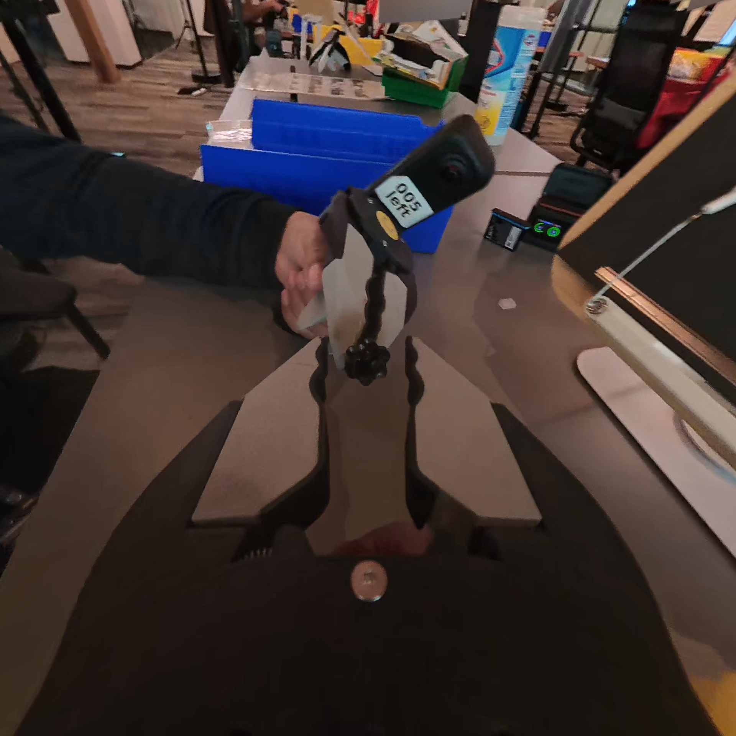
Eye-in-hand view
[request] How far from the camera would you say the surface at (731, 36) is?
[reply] Approximately 307.4 centimeters.
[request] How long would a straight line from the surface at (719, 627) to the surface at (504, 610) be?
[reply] Approximately 25.2 centimeters.
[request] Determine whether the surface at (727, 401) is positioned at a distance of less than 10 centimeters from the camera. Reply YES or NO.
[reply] NO.
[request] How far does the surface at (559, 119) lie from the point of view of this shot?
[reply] Roughly 429.7 centimeters.
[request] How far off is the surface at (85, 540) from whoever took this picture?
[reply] Approximately 18.0 centimeters.
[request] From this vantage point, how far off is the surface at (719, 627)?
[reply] It's 17.8 centimeters away.
